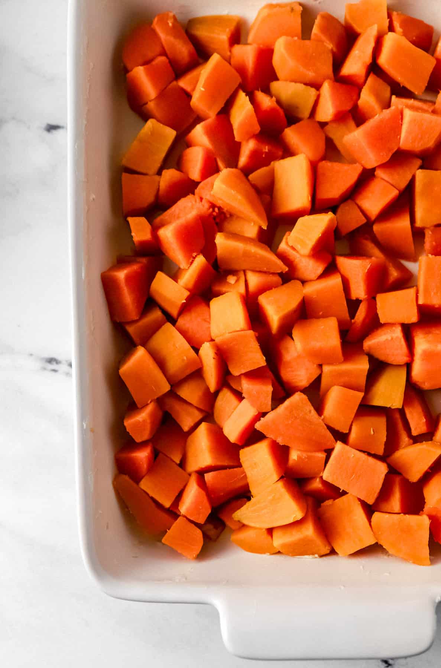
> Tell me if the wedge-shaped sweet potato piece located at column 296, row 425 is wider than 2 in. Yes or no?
No.
